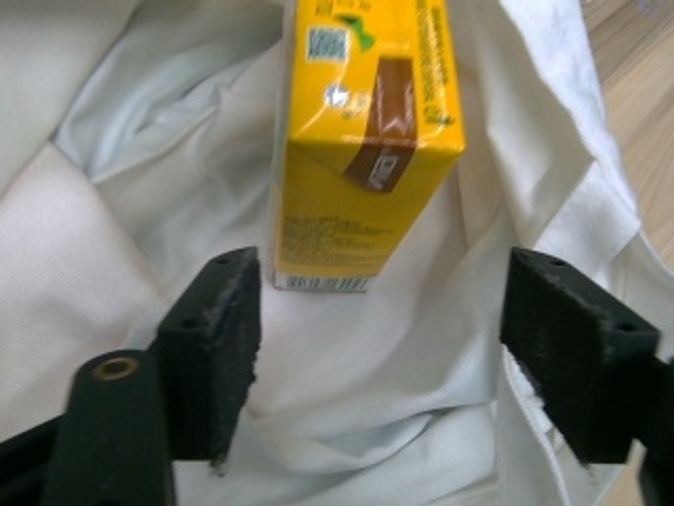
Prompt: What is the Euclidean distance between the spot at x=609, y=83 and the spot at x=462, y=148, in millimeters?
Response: Roughly 234 millimeters.

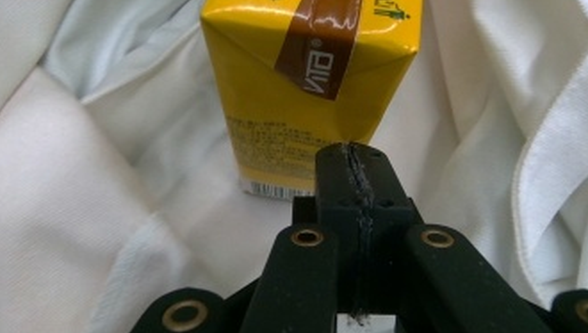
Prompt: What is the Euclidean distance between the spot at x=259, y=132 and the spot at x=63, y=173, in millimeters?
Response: Roughly 60 millimeters.

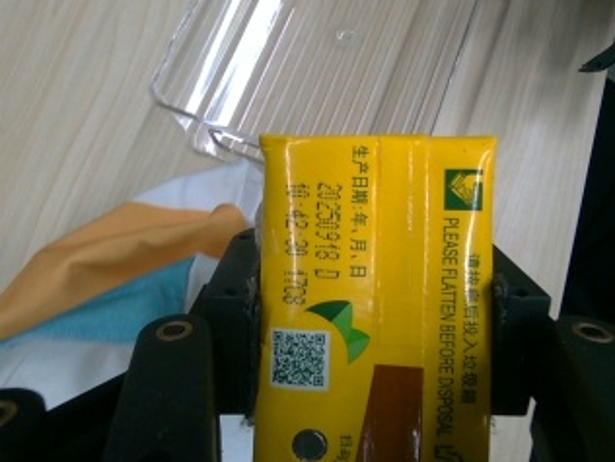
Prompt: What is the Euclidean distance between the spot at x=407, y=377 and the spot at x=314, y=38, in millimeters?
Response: Roughly 306 millimeters.

